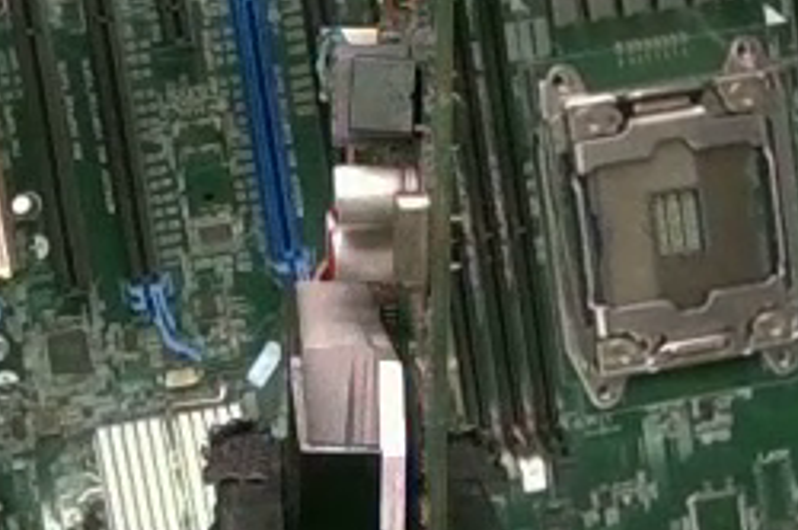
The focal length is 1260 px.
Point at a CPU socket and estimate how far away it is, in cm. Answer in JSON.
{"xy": [671, 180], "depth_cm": 36.9}
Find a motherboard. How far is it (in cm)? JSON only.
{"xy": [713, 234], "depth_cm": 37.1}
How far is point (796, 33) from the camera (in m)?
0.371
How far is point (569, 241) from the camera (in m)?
0.368
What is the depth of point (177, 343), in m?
0.353
